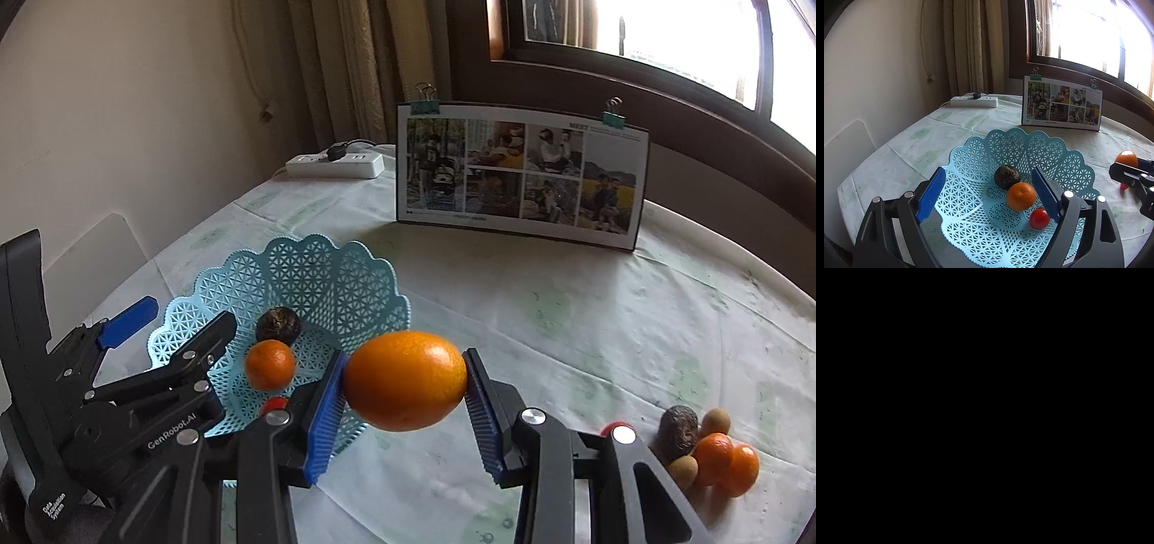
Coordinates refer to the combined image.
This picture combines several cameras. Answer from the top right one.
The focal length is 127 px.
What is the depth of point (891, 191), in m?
0.168
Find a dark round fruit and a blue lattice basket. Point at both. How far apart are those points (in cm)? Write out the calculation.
Dark round fruit: pixel (1007, 177), depth ≈ 17.7 cm
Blue lattice basket: pixel (1009, 144), depth ≈ 23.0 cm
Offset in the image plane ≈ 4.5 cm
Depth offset = 23.0 − 17.7 = 5.3 cm
Distance = √(offset in the image plane² + depth offset²) = √(4.5² + 5.3²) = 7.0 cm
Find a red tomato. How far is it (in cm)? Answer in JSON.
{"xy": [1039, 219], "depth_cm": 12.0}
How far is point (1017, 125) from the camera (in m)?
0.351
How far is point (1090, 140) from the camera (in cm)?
27.9
